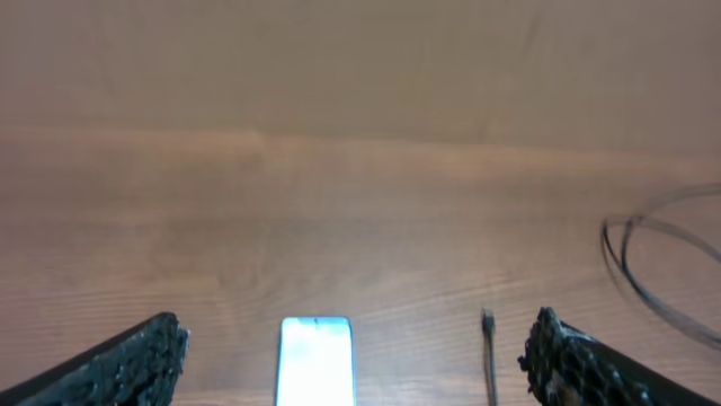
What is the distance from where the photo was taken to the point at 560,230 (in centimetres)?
53.0

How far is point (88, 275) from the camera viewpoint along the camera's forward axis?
398mm

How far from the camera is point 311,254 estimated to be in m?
0.452

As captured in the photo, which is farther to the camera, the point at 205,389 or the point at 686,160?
the point at 686,160

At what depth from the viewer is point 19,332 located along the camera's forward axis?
356mm

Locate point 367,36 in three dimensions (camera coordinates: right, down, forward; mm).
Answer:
(8, -219, 478)

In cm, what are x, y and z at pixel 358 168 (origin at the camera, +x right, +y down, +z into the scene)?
(-0.4, -5.3, 55.2)

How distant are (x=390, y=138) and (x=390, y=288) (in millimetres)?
266

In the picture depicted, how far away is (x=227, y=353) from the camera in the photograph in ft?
1.210

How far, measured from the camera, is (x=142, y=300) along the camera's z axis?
39.0cm

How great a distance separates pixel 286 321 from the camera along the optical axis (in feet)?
1.287

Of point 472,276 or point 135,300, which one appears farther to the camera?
point 472,276

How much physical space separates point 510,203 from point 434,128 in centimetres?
17.2

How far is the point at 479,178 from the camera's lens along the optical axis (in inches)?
22.63

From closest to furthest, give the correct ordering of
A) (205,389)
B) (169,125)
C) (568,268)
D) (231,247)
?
(205,389)
(231,247)
(568,268)
(169,125)

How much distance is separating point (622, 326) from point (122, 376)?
54.0cm

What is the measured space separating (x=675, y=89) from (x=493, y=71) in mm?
317

